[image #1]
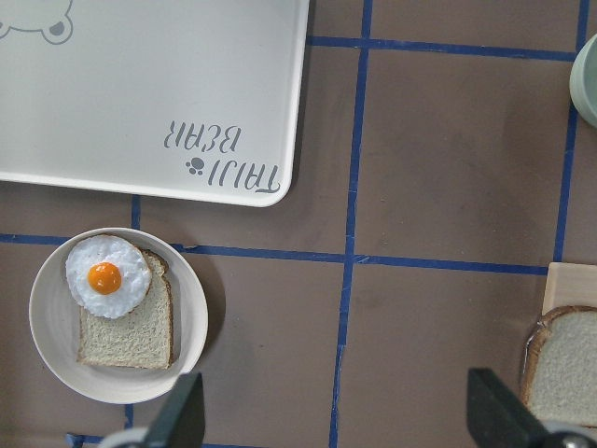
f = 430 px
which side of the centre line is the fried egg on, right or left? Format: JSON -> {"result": "left"}
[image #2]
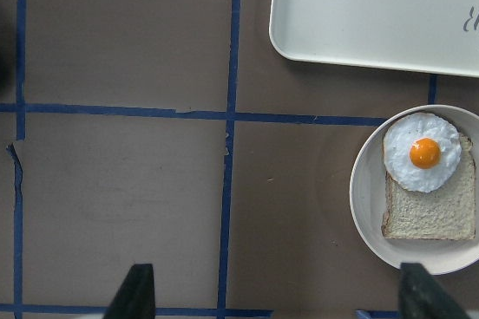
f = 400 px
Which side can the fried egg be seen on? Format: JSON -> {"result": "right"}
